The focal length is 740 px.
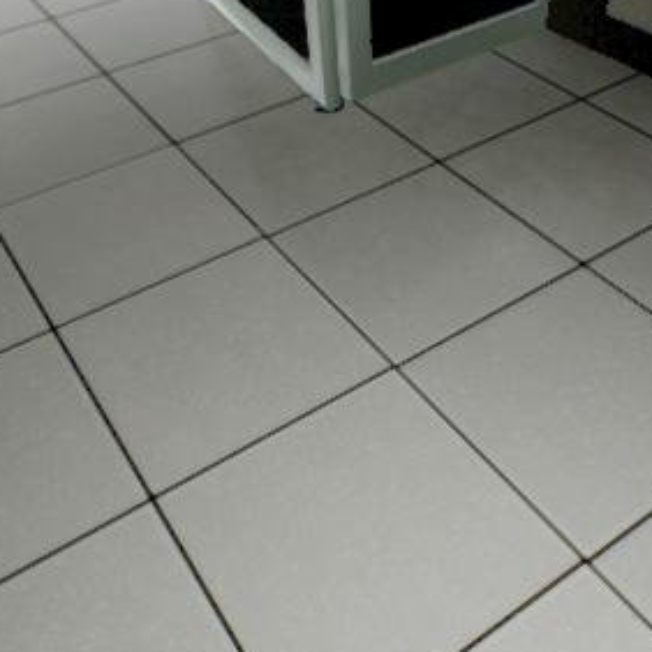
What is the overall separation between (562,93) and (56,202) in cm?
139

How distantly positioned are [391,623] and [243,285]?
2.66ft

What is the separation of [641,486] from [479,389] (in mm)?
328

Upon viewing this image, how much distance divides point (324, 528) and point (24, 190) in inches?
49.5

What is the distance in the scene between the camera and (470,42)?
224cm

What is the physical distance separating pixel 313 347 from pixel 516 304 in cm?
43

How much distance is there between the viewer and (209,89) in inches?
88.5

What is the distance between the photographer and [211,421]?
1.35m

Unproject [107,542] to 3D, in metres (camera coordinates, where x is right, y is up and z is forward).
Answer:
(-0.35, -0.35, 1.20)

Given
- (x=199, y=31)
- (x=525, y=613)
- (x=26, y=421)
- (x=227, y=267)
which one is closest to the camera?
(x=525, y=613)

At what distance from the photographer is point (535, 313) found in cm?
148

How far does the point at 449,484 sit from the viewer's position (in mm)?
1213

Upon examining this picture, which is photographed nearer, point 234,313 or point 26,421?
point 26,421

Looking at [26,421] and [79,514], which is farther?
[26,421]

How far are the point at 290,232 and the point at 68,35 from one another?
53.3 inches

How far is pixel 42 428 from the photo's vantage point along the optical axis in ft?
4.52

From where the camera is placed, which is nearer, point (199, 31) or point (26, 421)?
point (26, 421)

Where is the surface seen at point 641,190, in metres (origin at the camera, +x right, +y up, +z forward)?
(0.76, 0.32, 1.74)

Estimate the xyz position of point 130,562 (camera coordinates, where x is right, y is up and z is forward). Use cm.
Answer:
(-30, -38, 116)

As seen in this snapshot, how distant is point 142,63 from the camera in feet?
7.86

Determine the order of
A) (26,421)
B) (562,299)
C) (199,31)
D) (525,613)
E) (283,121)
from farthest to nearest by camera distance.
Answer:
(199,31)
(283,121)
(562,299)
(26,421)
(525,613)

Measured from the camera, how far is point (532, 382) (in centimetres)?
135

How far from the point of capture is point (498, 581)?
1.08 m
